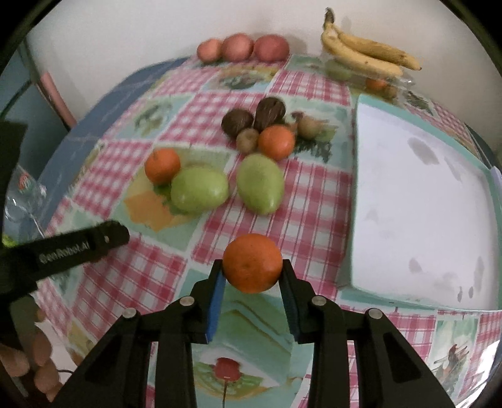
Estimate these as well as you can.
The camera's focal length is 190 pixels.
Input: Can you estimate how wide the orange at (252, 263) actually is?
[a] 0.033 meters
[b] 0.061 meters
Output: [a]
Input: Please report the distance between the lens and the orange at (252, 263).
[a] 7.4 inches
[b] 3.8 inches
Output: [b]
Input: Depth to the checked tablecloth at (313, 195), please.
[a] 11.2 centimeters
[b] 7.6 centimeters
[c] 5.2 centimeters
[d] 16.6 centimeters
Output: [d]
